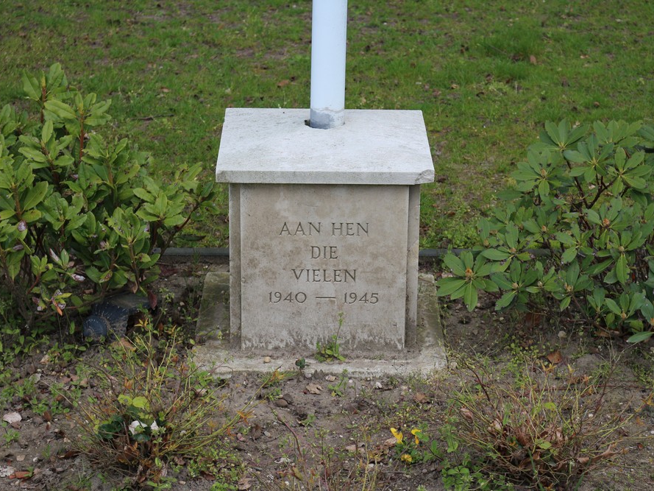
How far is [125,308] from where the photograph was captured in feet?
14.2

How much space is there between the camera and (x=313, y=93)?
4.25 meters

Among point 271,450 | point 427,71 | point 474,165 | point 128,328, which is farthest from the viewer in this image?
point 427,71

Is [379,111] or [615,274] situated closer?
[615,274]

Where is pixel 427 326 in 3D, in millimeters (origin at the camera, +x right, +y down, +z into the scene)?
(493, 396, 4485)

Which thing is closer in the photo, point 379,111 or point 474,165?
point 379,111

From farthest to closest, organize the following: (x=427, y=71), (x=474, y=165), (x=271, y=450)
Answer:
1. (x=427, y=71)
2. (x=474, y=165)
3. (x=271, y=450)

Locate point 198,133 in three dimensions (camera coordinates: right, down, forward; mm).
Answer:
(-928, -811, 6655)

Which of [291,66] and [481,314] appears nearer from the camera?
[481,314]

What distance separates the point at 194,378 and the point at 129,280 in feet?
2.24

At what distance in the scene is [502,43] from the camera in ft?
26.6

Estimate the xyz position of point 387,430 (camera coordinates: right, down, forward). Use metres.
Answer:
(0.25, 0.76, 3.77)

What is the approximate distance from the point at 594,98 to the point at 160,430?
5.05 m

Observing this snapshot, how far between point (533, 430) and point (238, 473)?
1114 millimetres

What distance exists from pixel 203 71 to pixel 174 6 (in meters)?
1.68

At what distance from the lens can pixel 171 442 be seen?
3.41 m

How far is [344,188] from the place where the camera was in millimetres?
3918

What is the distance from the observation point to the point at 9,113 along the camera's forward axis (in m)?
4.38

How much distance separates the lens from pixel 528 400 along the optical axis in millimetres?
3633

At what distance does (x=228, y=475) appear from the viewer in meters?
3.48

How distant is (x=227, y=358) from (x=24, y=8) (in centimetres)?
604

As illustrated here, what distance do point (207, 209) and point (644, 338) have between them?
2144 mm

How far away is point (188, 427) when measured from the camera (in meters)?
3.45
